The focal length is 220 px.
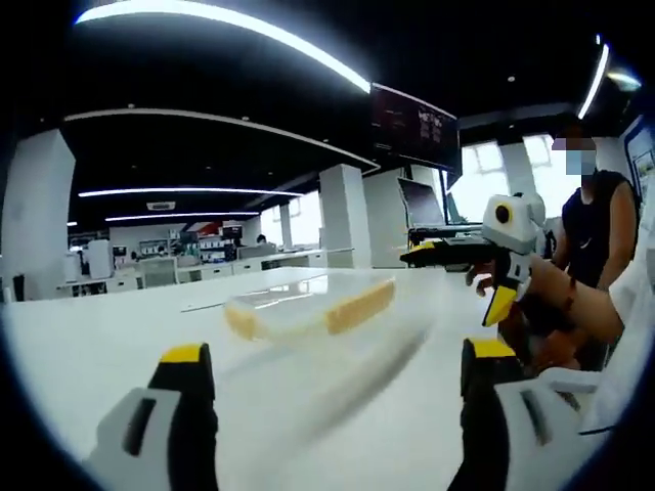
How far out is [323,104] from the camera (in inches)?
106.54

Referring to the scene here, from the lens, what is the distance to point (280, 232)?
18.694ft

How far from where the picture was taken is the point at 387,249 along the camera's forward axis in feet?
16.107

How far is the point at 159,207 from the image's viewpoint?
4.702 meters

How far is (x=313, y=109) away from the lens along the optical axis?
2791 mm

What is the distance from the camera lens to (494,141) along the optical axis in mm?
3123

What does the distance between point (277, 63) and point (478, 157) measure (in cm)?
397.1

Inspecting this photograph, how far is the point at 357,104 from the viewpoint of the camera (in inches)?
108.86

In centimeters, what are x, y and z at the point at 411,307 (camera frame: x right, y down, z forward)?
(14.4, 11.4, 36.2)

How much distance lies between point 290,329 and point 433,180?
4.631m

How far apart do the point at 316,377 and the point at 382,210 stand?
5.062 metres

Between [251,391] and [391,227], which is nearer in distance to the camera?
[251,391]

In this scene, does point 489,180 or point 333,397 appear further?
point 489,180

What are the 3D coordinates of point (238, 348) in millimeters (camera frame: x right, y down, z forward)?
(-130, 144, 254)

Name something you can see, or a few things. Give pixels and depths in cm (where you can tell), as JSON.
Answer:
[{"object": "white table", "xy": [92, 348]}, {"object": "laptop", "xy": [422, 204], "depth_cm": 93.9}, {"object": "clear storage box", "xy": [308, 307]}]

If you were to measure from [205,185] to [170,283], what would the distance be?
3590 mm

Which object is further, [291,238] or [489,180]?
[291,238]

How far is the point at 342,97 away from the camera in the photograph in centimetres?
257.9
